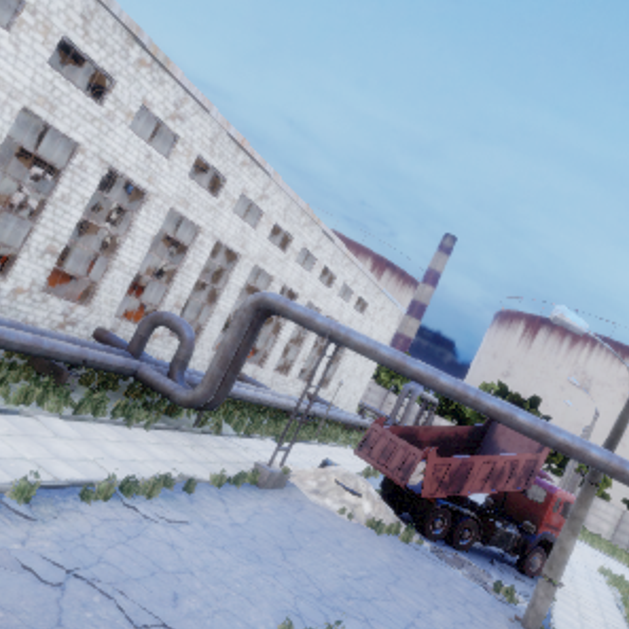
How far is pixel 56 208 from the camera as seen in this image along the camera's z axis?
72.9 feet

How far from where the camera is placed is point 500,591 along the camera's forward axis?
23432 millimetres

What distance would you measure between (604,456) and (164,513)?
11003mm

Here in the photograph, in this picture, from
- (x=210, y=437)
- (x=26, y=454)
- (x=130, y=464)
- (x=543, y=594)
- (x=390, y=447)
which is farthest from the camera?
(x=390, y=447)

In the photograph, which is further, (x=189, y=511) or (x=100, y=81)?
(x=100, y=81)

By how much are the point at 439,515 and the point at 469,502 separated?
2393 mm

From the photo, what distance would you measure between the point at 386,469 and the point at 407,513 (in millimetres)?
5041

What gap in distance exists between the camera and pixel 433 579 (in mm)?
20697

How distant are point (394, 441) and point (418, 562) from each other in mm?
4920

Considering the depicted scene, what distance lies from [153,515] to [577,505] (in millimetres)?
12509

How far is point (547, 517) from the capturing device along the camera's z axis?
29.0 metres

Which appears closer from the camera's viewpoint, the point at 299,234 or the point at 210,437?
the point at 210,437

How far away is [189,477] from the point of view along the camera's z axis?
1721 cm

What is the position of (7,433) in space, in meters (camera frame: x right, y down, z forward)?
(-6.35, 2.38, 13.85)

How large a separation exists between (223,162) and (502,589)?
19.6 m

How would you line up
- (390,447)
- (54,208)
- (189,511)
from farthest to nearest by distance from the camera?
(390,447)
(54,208)
(189,511)

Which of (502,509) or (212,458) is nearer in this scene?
(212,458)

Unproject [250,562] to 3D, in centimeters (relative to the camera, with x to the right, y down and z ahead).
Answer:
(-134, 486, 1413)

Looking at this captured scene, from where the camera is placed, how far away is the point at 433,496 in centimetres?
2524

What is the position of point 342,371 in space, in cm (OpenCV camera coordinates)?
(203, 437, 5677)

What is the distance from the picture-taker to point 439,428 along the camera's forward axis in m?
29.0

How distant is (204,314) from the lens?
116 feet

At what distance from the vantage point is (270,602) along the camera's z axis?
12670 mm
